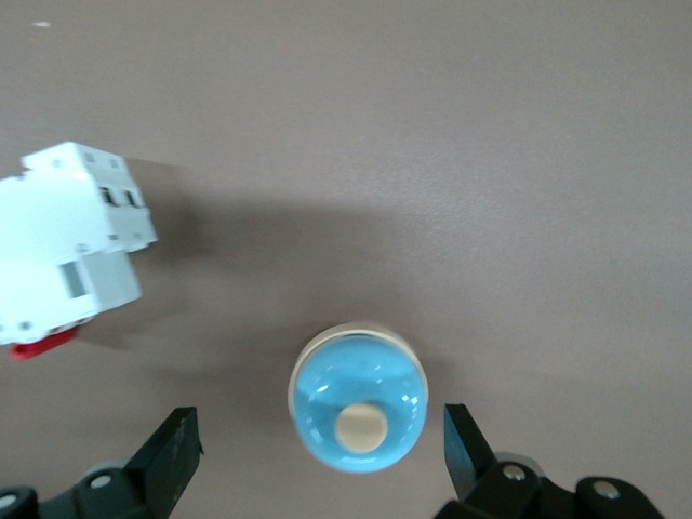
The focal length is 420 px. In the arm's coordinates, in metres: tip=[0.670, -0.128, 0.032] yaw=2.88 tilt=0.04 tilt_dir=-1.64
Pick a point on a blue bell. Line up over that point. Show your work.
Blue bell: pixel (358, 398)
Spot straight below the gripper: (322, 405)
Offset right in the picture: about 0.015 m
Offset up in the picture: about 0.003 m
Picture right, in the arm's axes = (cos(yaw), sin(yaw)) = (cos(2.88), sin(2.88)) = (-0.966, 0.259)
Picture up, in the arm's axes = (-sin(yaw), cos(yaw)) = (-0.259, -0.966)
Move = offset right * picture right + offset up * picture up = 0.015 * (-0.966, 0.259) + 0.003 * (-0.259, -0.966) = (-0.015, 0.001) m
Goal = tip + move = (0.670, -0.128) + (-0.015, 0.001) = (0.655, -0.127) m
Distance to move = sqrt((-0.015)^2 + 0.001^2) = 0.015 m
Lined up to begin with (within 0.02 m)? 0.015 < 0.02, so yes
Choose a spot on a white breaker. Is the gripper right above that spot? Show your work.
White breaker: pixel (67, 249)
Spot straight below the gripper: (322, 405)
Offset right in the picture: about -0.097 m
Offset up in the picture: about 0.065 m
Picture right, in the arm's axes = (cos(yaw), sin(yaw)) = (cos(2.88), sin(2.88)) = (-0.966, 0.259)
Picture up, in the arm's axes = (-sin(yaw), cos(yaw)) = (-0.259, -0.966)
Move = offset right * picture right + offset up * picture up = -0.097 * (-0.966, 0.259) + 0.065 * (-0.259, -0.966) = (0.077, -0.088) m
Goal = tip + move = (0.670, -0.128) + (0.077, -0.088) = (0.747, -0.216) m
Distance to move = sqrt(0.077^2 + (-0.088)^2) = 0.117 m
Lined up (within 0.02 m)? 0.117 >= 0.02, so no
